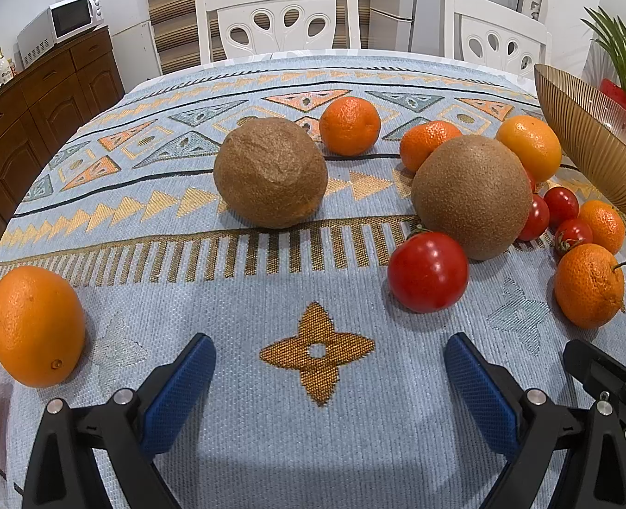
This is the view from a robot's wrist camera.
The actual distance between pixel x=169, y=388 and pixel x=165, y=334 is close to 49 mm.
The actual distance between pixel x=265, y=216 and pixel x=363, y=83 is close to 223 mm.
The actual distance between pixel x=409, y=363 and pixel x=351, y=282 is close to 45 mm.
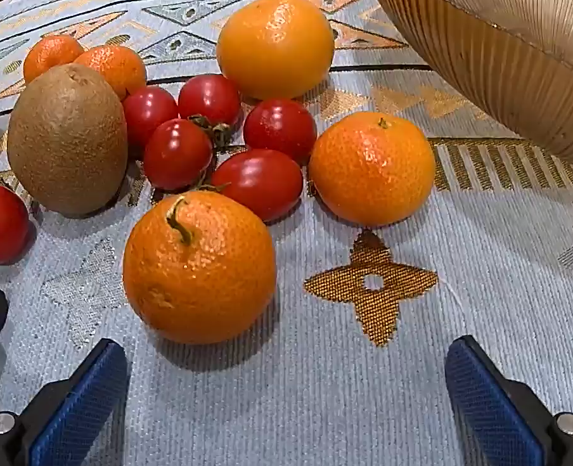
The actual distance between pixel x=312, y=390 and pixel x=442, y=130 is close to 130 mm.
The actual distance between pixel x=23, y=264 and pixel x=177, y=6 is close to 225 mm.
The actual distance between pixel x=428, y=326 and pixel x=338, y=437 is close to 46 mm.
